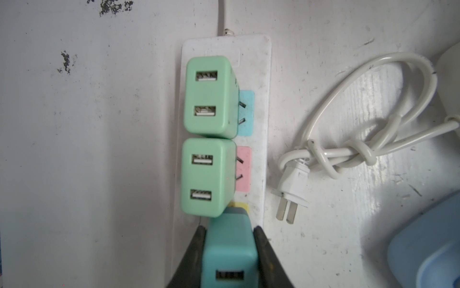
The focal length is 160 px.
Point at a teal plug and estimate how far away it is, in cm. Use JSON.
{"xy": [229, 251], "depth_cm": 6.9}
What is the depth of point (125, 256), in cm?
18.8
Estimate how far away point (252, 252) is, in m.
0.069
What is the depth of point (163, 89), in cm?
17.8
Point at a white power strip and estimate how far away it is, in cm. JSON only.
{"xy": [259, 74], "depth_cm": 12.7}
